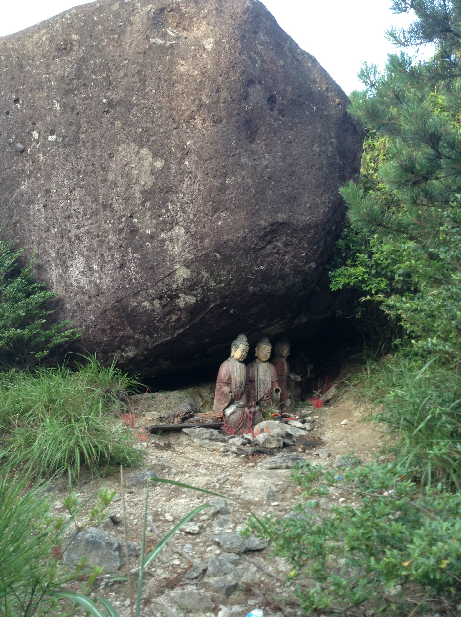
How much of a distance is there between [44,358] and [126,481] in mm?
2096

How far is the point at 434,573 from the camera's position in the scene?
1.85 meters

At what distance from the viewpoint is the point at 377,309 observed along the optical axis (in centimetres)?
590

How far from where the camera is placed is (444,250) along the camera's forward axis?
11.5 feet

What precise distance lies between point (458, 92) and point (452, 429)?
8.33ft

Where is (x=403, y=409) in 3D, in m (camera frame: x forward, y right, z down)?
(3.67, 1.17, 0.68)

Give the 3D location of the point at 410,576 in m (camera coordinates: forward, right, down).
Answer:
(2.01, 0.67, 1.00)

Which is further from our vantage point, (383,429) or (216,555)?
(383,429)

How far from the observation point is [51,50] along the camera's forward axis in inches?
212

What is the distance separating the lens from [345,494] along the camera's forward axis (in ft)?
11.1

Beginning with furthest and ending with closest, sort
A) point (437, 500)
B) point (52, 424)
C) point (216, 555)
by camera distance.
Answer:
point (52, 424), point (216, 555), point (437, 500)

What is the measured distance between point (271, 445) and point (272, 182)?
235cm

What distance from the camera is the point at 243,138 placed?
4953 millimetres

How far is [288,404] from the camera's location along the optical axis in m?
5.70

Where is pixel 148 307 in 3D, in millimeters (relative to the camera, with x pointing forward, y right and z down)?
(5023, -762, -8)

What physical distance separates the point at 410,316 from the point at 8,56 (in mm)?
4779

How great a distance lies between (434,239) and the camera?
4.01 m

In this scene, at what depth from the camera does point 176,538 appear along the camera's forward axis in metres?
2.99

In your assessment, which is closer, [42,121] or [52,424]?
[52,424]

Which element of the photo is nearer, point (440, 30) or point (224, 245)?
point (440, 30)

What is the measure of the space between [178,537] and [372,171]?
16.7ft

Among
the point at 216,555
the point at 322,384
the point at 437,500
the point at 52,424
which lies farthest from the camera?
the point at 322,384

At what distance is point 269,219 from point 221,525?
9.11 feet
